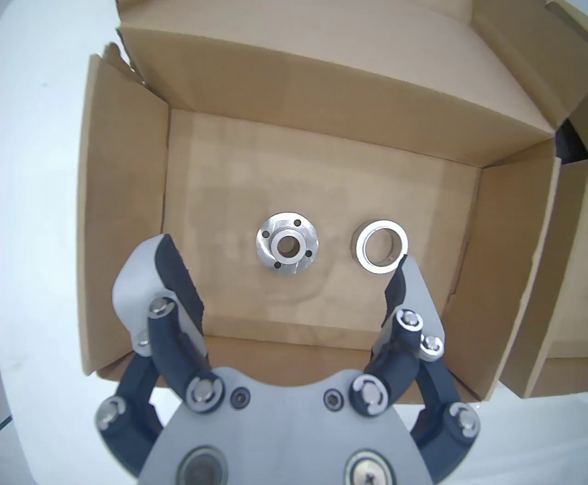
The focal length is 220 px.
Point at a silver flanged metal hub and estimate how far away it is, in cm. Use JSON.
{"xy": [286, 241], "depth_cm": 20.0}
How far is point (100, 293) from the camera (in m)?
0.143
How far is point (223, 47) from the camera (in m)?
0.126
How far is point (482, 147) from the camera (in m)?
0.174
